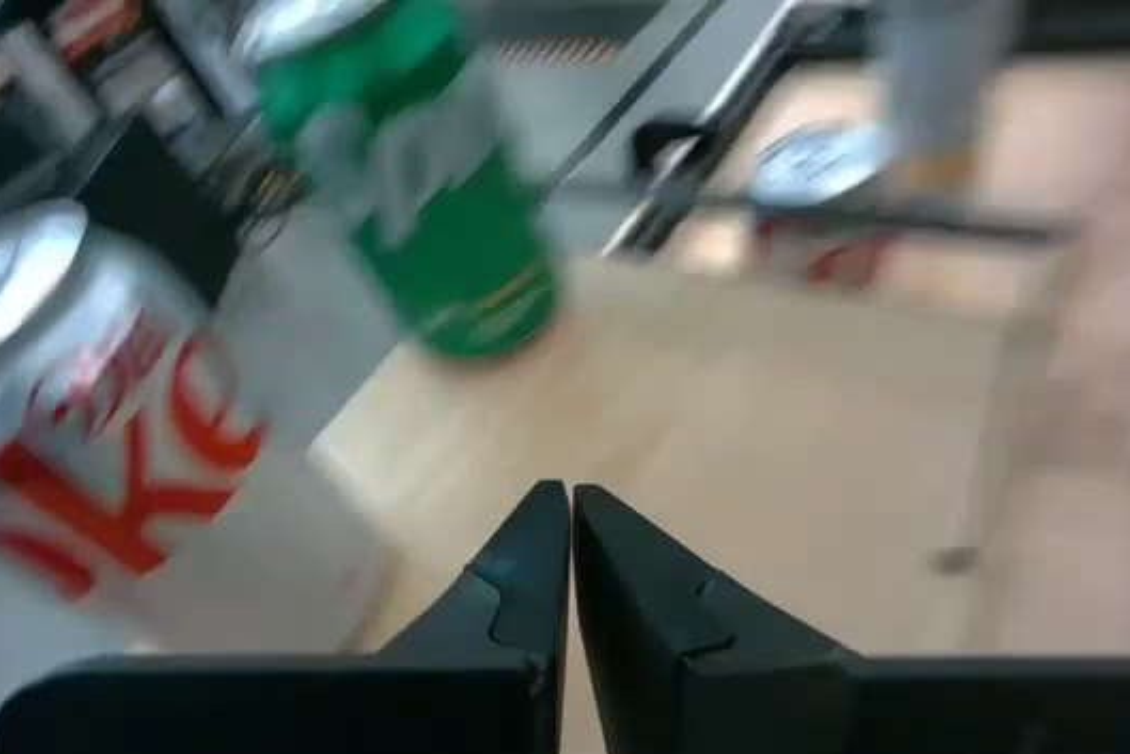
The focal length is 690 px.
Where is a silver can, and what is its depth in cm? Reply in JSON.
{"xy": [821, 167], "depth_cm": 29.8}
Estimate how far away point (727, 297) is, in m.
0.23
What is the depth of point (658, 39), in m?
2.48
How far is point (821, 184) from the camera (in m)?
0.29
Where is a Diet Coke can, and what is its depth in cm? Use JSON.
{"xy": [37, 415], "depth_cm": 10.7}
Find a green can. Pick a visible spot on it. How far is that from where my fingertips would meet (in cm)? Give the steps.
Where the fingertips would meet: at (570, 511), depth ~ 11.0 cm
Green can: at (374, 84), depth ~ 17.2 cm
Forward = object depth - fingertip depth = 17.2 - 11.0 = 6.2 cm
Right of the fingertips ~ -4.3 cm
Down from the fingertips ~ -9.6 cm
Distance = sqrt(forward**2 + right**2 + down**2) = sqrt(6.2**2 + (-4.3)**2 + (-9.6)**2) = 12.2 cm
